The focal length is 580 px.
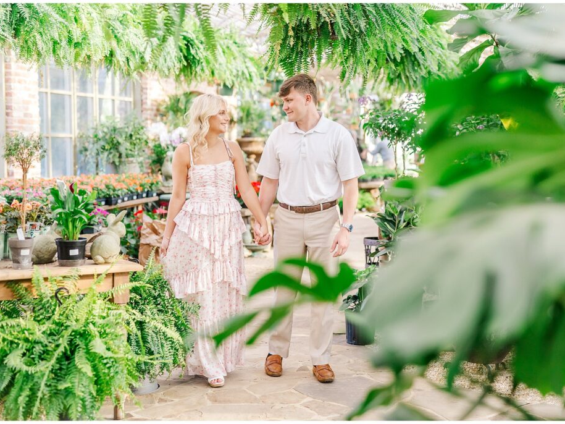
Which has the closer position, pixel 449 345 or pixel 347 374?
pixel 449 345

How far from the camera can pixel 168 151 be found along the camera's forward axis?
27.8ft

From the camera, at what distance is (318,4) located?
203 cm

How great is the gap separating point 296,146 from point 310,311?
3.99ft

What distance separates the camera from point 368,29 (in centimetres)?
235

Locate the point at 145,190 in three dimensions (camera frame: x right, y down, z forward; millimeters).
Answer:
(-1688, -270, 7115)

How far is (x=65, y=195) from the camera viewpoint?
2.78m

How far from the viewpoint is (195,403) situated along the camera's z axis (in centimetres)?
295

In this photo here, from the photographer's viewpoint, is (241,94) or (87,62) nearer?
(87,62)

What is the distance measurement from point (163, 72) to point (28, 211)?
3582 mm

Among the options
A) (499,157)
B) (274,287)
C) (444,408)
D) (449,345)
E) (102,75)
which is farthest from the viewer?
(102,75)

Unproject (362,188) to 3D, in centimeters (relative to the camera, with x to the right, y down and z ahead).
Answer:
(176, -52, 1260)

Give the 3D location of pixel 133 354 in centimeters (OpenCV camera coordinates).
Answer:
(-63, 60, 242)

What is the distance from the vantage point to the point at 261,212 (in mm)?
3468

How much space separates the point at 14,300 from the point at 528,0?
251 cm

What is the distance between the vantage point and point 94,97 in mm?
8897

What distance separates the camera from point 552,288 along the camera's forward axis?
32 cm

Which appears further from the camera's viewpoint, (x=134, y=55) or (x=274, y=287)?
(x=134, y=55)

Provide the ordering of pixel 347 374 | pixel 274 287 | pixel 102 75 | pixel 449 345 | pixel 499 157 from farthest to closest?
pixel 102 75 → pixel 347 374 → pixel 499 157 → pixel 274 287 → pixel 449 345

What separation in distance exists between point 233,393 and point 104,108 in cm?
704

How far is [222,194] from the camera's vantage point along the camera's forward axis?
10.8ft

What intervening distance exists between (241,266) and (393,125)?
1.95m

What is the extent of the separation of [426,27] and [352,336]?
2064 millimetres
